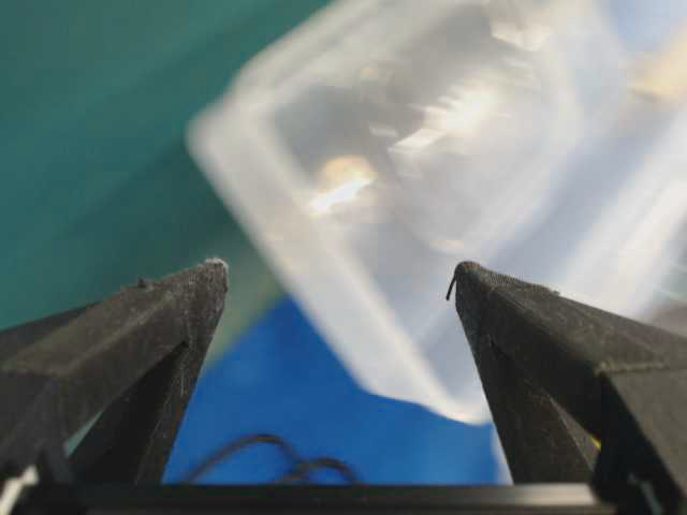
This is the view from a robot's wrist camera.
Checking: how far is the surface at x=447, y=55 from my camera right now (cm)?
Around 42.1 cm.
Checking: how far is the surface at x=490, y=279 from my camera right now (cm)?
Around 14.6 cm.
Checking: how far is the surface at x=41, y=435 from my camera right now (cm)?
Around 8.9 cm.
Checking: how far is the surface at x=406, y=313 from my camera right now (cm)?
Around 40.8 cm.
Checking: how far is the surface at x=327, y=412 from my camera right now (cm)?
Around 38.3 cm.
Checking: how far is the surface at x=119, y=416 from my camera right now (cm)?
Around 13.2 cm.
